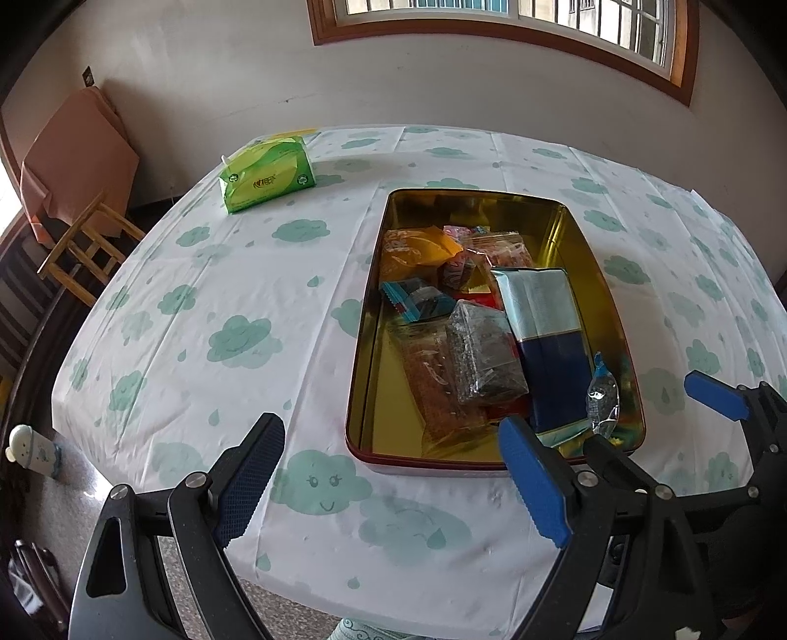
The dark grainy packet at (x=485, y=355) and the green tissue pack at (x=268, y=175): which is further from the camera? the green tissue pack
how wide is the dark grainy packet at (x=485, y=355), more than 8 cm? no
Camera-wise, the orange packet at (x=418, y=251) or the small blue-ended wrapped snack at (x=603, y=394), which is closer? the small blue-ended wrapped snack
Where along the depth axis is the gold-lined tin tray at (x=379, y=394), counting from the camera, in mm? 207 mm
